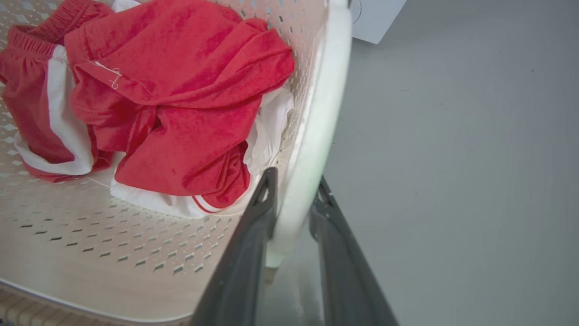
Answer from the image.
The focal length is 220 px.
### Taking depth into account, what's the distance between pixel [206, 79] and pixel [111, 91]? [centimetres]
9.1 centimetres

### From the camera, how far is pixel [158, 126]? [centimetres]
21.0 centimetres

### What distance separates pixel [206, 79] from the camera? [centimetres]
19.1 centimetres

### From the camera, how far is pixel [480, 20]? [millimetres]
427 millimetres

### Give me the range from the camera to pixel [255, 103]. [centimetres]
19.7 centimetres

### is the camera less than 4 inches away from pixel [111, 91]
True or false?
false

